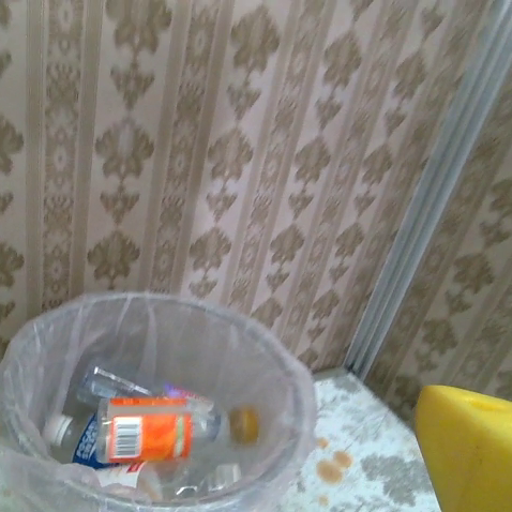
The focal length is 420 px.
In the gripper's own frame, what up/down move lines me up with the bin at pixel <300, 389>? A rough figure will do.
Move the gripper 201mm down.

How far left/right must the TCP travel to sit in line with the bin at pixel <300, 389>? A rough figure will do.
94mm right.

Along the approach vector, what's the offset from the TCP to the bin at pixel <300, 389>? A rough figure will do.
220mm in the pointing direction.

